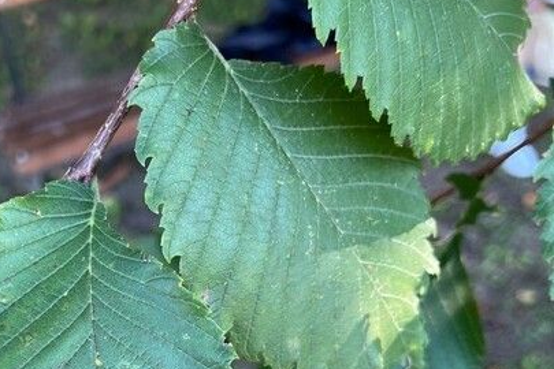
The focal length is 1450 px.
the brown twig near 494,163 aperture needed ... 0.3 cm
lens-to-brown twig near 494,163 distance ... 42.1 cm
